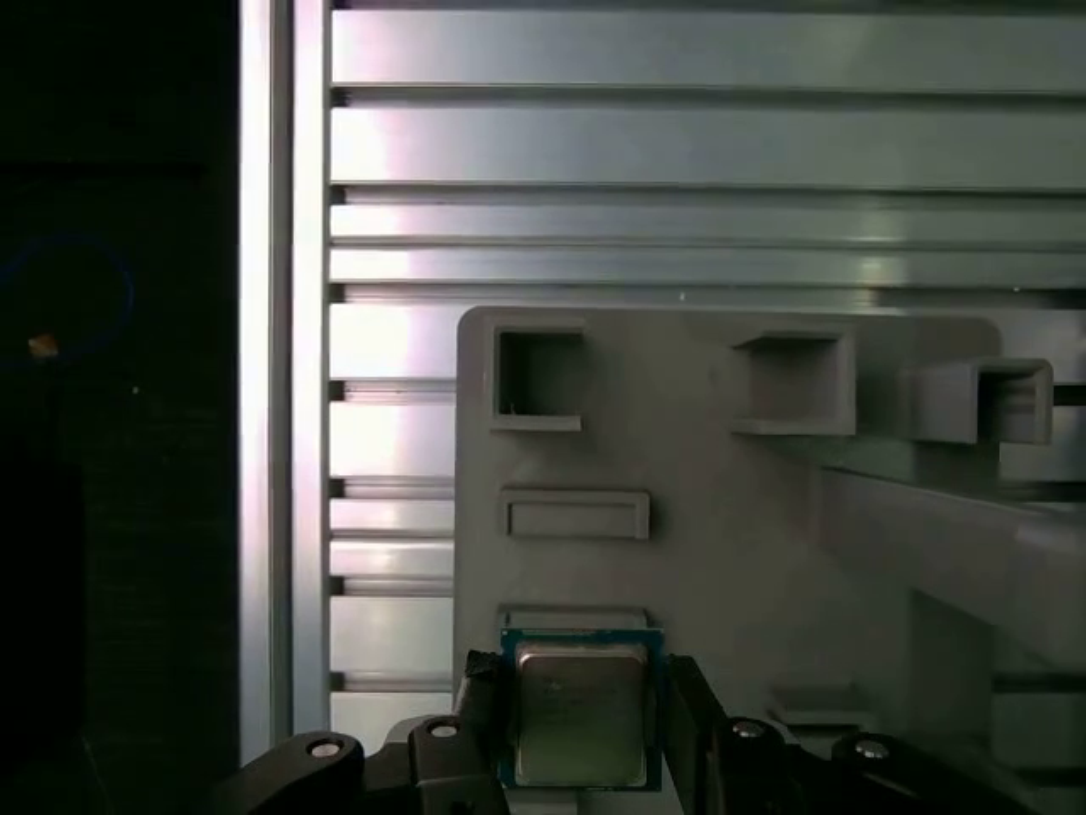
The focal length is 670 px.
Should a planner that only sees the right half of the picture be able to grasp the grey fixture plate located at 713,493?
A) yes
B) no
A)

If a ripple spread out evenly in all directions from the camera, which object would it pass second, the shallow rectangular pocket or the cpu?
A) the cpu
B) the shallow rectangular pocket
B)

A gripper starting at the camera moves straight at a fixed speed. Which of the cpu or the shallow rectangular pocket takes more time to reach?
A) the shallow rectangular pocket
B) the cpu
A)

